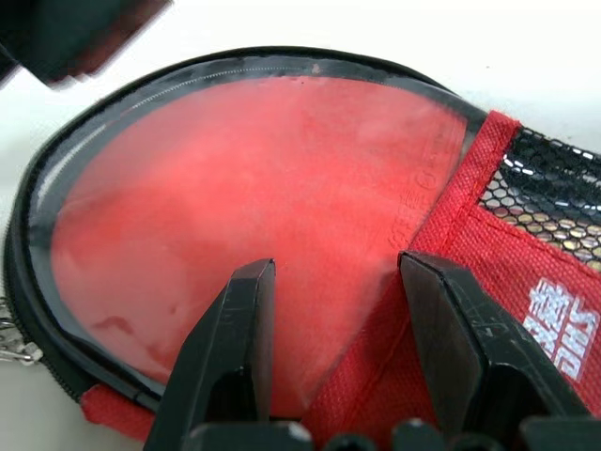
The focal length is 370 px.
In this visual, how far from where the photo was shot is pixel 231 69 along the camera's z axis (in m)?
0.166

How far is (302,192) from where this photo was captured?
130 millimetres

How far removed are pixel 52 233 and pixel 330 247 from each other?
93 mm

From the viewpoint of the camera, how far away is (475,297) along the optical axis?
7.2 centimetres

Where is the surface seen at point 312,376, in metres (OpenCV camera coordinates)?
(0.003, 0.038, 0.094)

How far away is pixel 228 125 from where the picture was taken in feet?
0.496

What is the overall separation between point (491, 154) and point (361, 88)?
0.061 m

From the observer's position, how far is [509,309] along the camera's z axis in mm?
98

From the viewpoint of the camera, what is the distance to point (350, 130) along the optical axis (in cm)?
14.7

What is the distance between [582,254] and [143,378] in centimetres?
12.3

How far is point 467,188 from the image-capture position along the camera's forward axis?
4.76 inches

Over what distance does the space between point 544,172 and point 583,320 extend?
1.95 inches

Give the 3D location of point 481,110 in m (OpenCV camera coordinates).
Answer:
(0.069, -0.045, 0.141)

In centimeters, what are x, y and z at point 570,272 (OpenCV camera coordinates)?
(7.4, 1.3, 10.0)

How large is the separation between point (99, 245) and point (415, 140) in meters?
0.118

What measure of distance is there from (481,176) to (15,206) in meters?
0.159

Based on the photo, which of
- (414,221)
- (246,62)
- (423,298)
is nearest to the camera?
(423,298)

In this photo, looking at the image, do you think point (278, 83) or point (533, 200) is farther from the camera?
point (278, 83)

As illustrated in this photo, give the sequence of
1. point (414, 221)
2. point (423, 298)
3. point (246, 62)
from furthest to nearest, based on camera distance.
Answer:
point (246, 62) → point (414, 221) → point (423, 298)

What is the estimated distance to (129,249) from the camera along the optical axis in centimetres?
12.0

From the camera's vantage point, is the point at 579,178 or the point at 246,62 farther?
the point at 246,62

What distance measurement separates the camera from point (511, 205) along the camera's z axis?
116 millimetres

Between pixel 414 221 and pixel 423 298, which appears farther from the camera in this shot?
pixel 414 221
